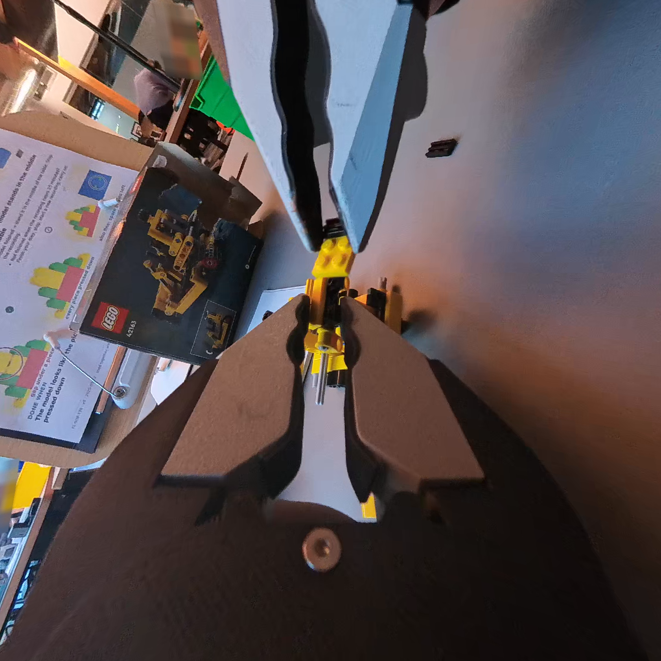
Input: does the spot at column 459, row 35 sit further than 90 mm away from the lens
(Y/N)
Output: Y
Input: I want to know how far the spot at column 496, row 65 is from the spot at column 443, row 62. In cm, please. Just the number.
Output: 4.9
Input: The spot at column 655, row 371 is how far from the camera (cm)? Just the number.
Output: 8.7
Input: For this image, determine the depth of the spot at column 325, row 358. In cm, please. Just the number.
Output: 15.3
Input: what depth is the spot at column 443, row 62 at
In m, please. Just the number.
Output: 0.200
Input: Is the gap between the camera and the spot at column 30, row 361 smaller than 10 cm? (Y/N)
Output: N
